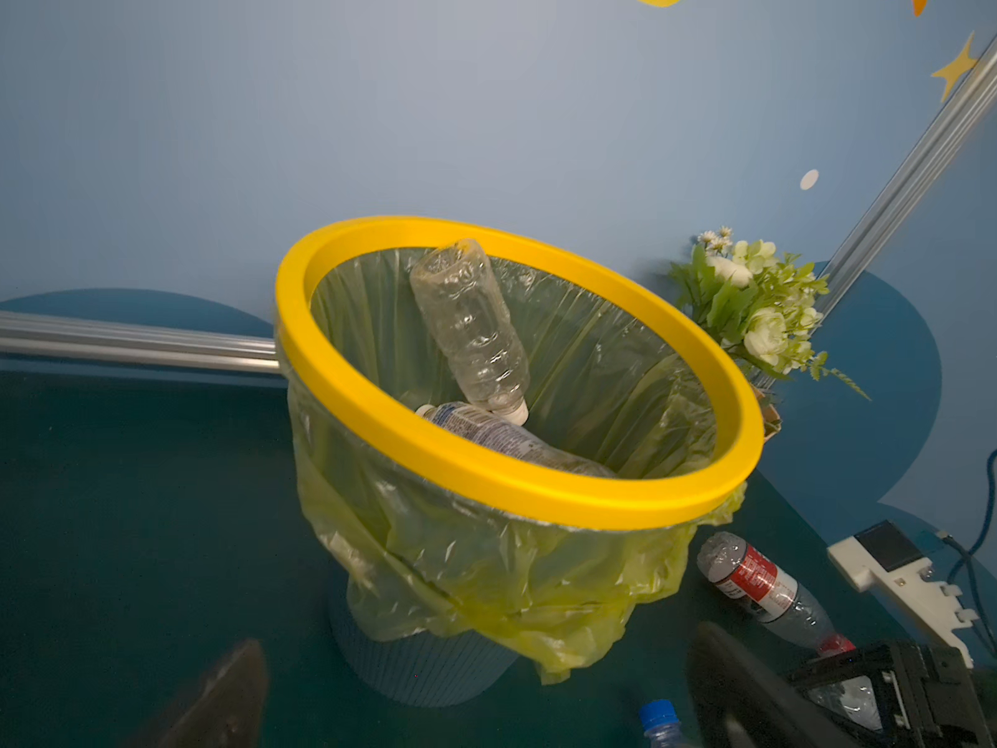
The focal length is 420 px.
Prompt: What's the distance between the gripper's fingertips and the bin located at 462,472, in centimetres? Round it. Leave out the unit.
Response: 6

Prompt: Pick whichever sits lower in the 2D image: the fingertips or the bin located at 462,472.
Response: the fingertips

